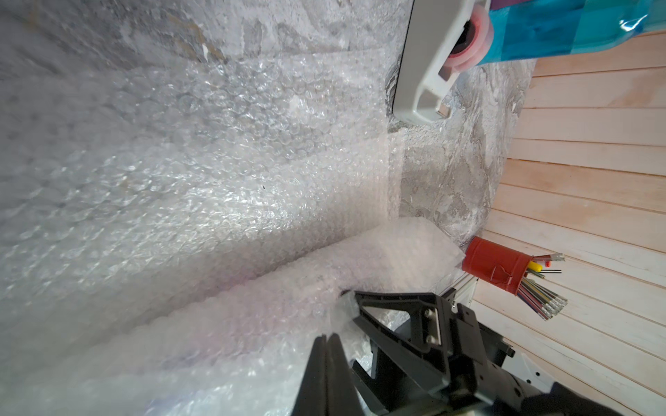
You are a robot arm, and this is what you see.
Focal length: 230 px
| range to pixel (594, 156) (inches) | 20 |
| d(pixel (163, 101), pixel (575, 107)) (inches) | 30 |
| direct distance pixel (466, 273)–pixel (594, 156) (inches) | 14 |
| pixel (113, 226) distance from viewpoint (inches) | 5 |
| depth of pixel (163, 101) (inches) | 5 |
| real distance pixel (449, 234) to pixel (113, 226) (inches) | 19 |
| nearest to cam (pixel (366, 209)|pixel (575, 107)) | pixel (366, 209) |
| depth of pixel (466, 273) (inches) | 24 |
